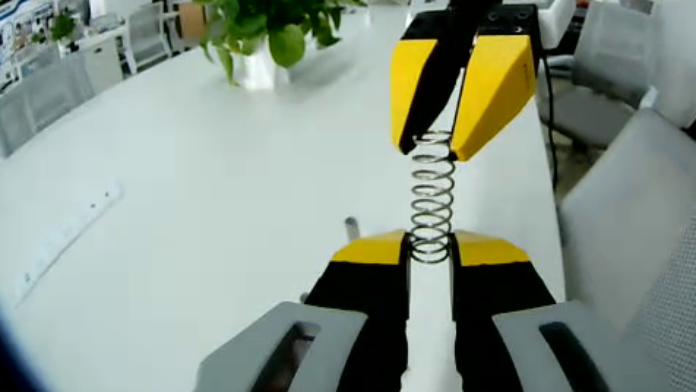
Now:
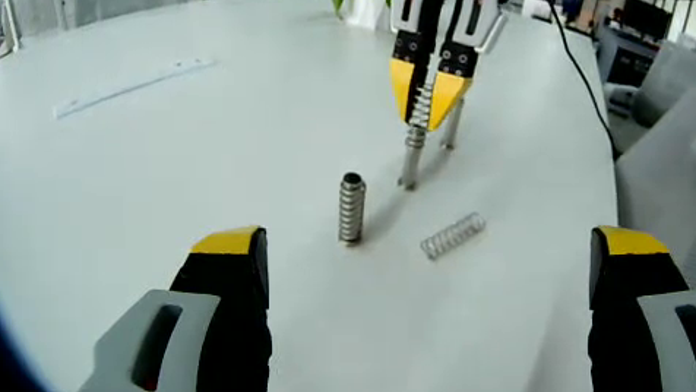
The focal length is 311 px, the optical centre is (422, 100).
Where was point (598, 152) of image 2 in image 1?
[538, 195]
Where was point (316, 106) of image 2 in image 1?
[220, 233]
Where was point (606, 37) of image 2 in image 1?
hidden
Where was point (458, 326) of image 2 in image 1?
out of view
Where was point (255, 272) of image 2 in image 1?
on the gripper
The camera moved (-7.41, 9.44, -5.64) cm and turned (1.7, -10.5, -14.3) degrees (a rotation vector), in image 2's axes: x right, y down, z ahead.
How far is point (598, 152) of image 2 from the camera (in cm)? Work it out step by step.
Same point in image 1: (538, 195)
Lens distortion: too large to triangulate
Depth by eye ≈ 37.6 cm
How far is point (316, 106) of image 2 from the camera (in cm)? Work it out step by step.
Same point in image 1: (220, 233)
Lens distortion: too large to triangulate
Depth by eye ≈ 35.6 cm
